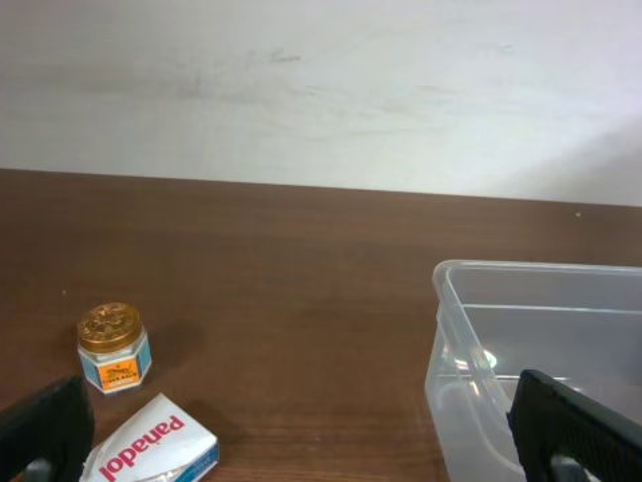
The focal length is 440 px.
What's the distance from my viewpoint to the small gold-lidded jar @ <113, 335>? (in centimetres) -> approx. 27.3 centimetres
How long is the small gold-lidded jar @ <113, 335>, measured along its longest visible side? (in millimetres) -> approx. 57 millimetres
